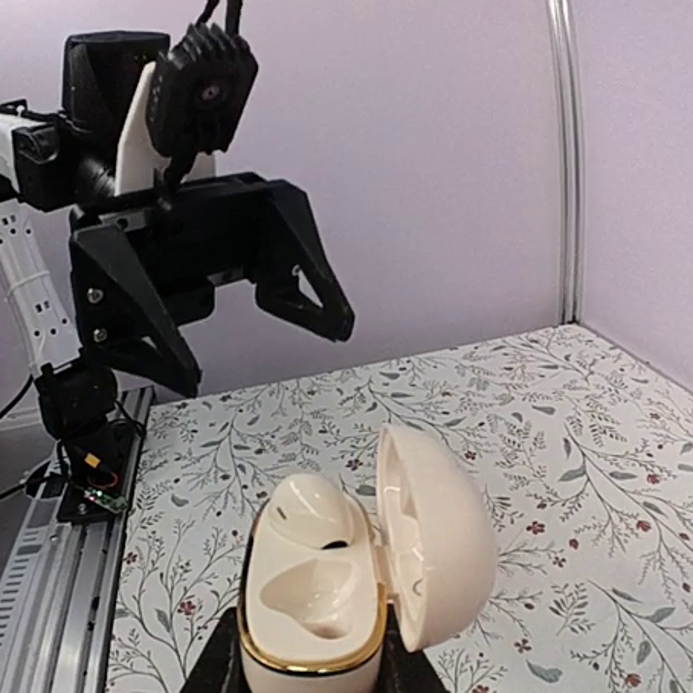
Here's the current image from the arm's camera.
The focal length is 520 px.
How wide does the hand have to open to take the earbud at (310,512) in millimeters?
approximately 15 mm
Let me know the depth of the earbud at (310,512). (Unit: millimeters)
approximately 90 mm
What distance separates the cream charging case at (313,603) from the camera in millimeters?
approximately 76 mm
